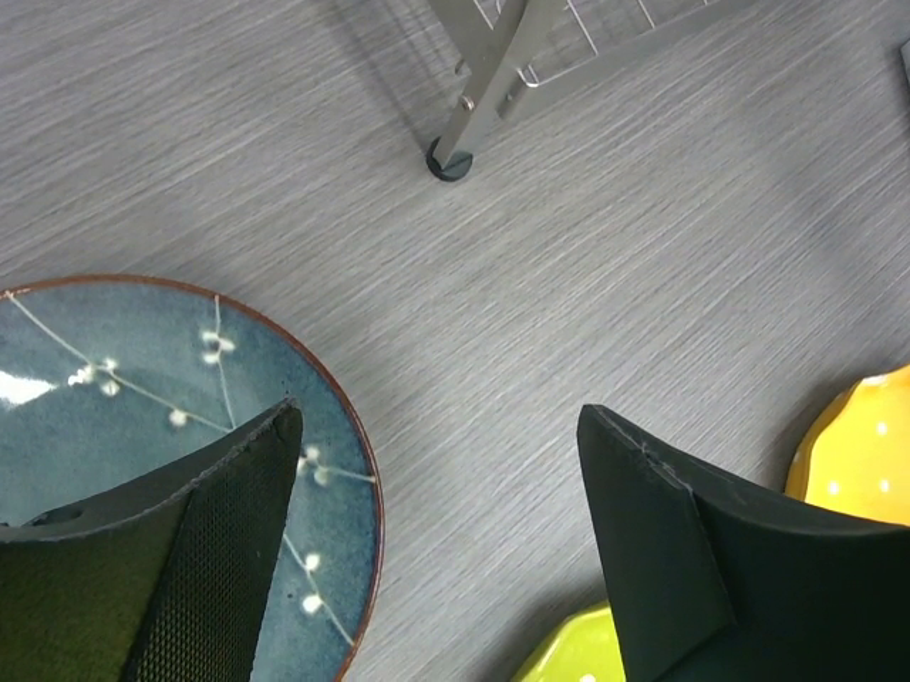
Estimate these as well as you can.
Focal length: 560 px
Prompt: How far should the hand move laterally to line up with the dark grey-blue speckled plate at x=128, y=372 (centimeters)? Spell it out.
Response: Thirteen centimetres left.

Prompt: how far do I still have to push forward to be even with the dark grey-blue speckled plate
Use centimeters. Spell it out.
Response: Six centimetres.

